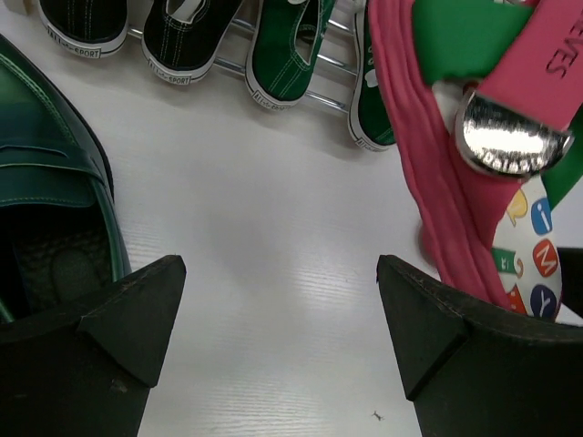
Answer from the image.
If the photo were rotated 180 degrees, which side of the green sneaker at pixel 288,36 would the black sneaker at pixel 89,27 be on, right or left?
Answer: Right.
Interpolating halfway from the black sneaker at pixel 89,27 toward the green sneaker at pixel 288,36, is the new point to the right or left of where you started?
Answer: Right.
